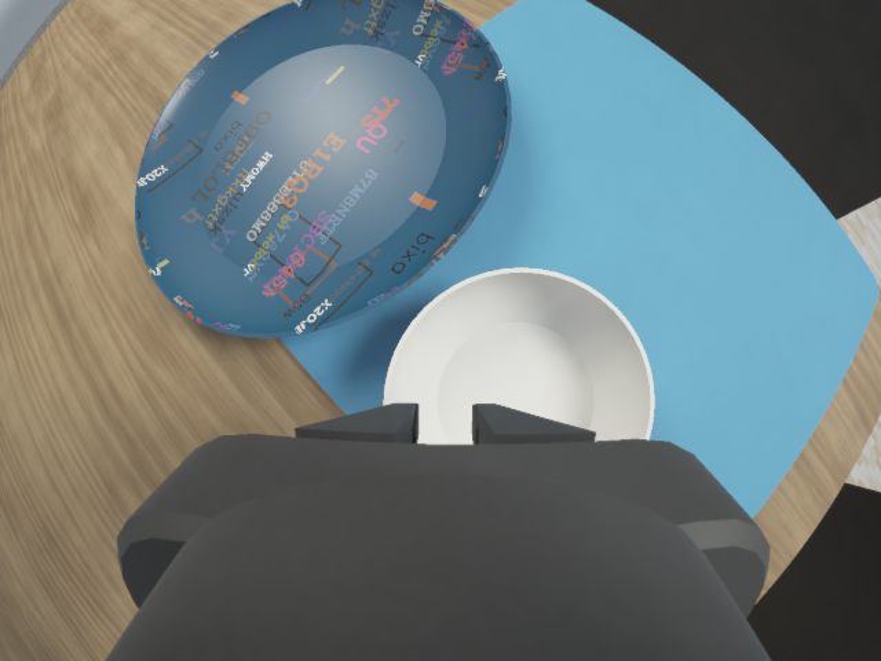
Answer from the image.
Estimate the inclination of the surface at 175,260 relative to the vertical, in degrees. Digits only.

53

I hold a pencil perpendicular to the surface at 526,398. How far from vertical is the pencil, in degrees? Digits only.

0

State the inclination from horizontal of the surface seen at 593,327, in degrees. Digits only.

57

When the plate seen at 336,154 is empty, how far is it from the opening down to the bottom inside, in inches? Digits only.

1.0

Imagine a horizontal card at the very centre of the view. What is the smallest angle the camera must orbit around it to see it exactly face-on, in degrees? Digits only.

9

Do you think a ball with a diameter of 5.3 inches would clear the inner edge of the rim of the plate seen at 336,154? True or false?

true

